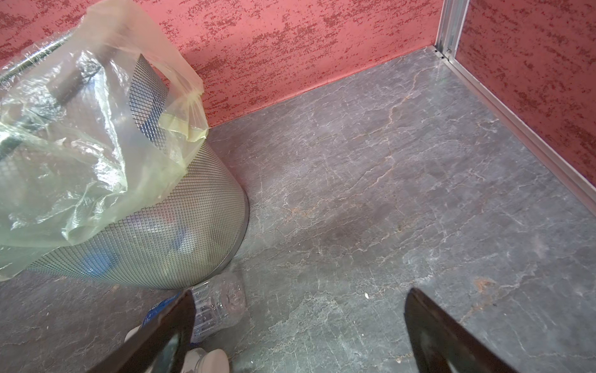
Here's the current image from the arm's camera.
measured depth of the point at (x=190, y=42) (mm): 435
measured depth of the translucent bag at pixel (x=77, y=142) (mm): 141
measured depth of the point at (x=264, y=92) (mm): 544
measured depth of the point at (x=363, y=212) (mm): 333
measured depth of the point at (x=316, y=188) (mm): 380
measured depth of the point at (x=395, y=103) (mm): 421
